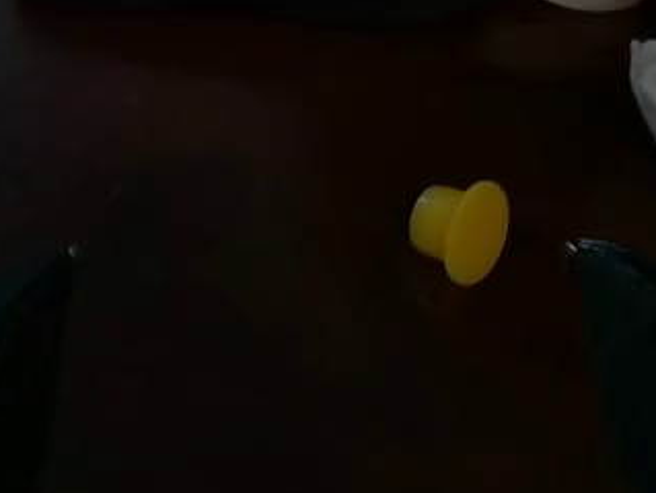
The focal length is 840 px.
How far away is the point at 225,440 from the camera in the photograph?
0.220 m

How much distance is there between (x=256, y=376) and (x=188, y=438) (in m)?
0.025

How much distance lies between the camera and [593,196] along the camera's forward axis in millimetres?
277

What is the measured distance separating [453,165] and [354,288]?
0.062 meters

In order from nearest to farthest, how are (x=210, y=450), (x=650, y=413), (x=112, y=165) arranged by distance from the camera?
1. (x=650, y=413)
2. (x=210, y=450)
3. (x=112, y=165)

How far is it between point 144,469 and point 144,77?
0.158m

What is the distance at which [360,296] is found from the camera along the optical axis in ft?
0.817

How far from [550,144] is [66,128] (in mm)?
171

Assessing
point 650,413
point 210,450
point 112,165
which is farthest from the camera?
point 112,165

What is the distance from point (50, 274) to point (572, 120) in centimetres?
23.9

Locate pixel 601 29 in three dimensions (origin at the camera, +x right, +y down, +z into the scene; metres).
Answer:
(0.108, -0.086, 0.332)

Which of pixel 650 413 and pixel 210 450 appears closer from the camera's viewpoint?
pixel 650 413

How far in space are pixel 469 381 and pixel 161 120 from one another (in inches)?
5.63

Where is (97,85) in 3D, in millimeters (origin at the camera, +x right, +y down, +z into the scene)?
(-88, -62, 311)

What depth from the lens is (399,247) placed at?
0.857ft

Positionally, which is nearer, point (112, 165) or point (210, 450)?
point (210, 450)

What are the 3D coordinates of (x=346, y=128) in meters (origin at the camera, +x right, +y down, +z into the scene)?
(0.007, -0.042, 0.296)

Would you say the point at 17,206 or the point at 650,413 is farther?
the point at 17,206

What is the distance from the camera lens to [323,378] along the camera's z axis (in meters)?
0.232

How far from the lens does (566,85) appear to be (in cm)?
31.2

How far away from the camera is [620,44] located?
0.327m

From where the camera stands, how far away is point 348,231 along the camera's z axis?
0.870 feet

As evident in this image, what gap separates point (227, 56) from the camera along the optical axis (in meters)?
0.321
